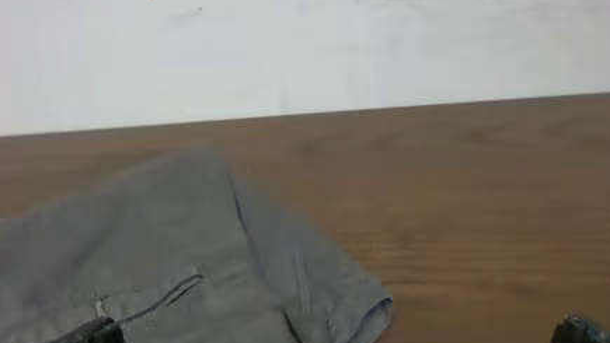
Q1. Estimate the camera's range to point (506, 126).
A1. 537 mm

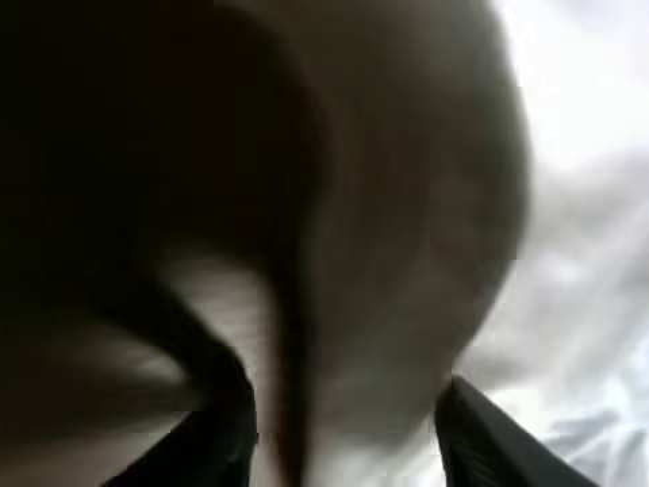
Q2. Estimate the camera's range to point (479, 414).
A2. 71 mm

